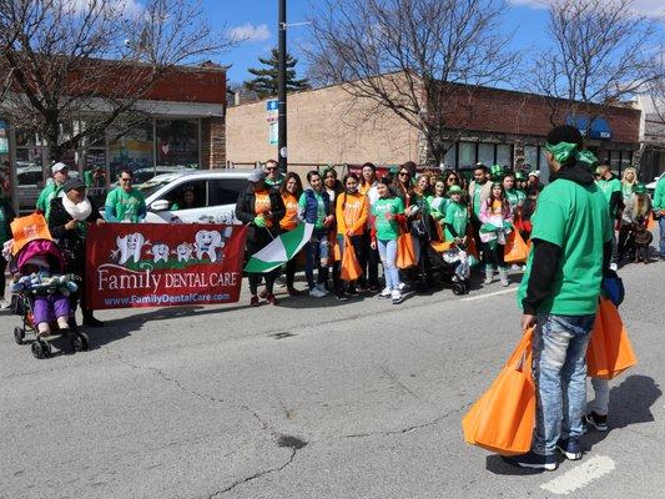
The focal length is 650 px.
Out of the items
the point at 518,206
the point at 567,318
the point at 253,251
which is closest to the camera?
the point at 567,318

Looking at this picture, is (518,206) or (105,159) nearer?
(518,206)

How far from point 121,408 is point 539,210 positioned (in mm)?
3282

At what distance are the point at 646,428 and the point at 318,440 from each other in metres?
2.26

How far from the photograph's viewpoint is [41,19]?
10.1 metres

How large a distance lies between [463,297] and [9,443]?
622cm

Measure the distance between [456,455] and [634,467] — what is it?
1051 mm

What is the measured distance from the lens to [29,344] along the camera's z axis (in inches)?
261

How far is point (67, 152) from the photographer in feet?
38.8

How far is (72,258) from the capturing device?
7168 millimetres

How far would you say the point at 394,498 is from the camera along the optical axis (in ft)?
11.6

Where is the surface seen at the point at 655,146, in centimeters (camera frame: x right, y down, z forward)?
(1889, -602, 3809)

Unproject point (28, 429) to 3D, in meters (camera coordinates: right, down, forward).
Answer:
(-2.08, 1.23, 4.47)

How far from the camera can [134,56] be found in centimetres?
1251

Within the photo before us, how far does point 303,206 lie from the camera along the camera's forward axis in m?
8.78

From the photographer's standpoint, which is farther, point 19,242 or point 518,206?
point 518,206

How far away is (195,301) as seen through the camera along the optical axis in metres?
7.96

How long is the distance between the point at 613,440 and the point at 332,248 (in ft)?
17.4

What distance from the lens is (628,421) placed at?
15.1 feet

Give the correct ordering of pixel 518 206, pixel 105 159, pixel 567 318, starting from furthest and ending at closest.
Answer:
pixel 105 159
pixel 518 206
pixel 567 318

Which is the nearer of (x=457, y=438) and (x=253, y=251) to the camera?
(x=457, y=438)

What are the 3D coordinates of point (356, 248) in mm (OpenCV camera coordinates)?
(328, -9, 9029)

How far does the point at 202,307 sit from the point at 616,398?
5123mm
